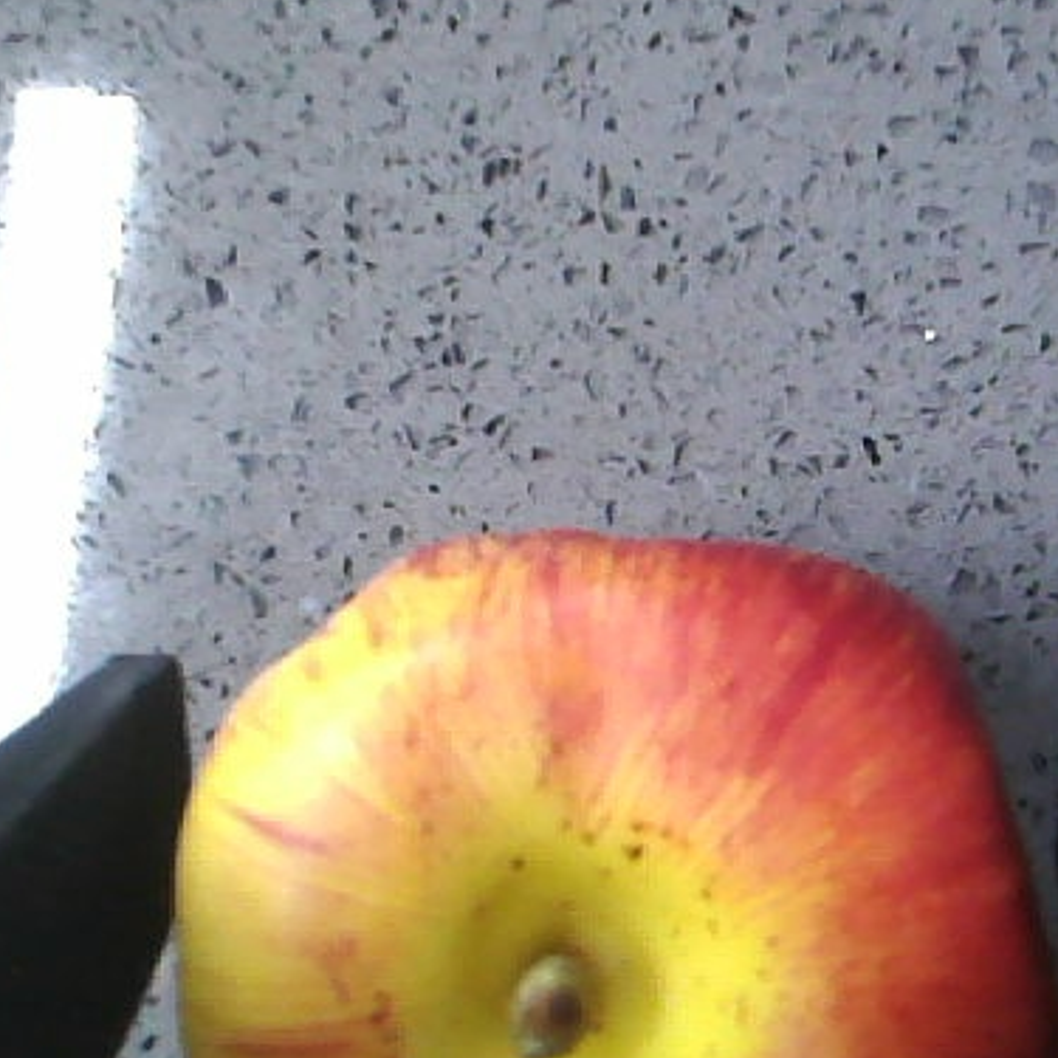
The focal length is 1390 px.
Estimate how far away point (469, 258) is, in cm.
15.7
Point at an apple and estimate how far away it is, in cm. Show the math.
Location: (602, 839)
Endpoints: (184, 833), (1014, 833)
Apparent size = 1014 − 184 = 830 px
True size ≈ 5.7 cm
Depth = focal length × true size ÷ apparent size = 1390 × 5.7 ÷ 830 = 9.5 cm
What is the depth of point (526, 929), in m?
0.091
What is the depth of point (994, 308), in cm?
15.1
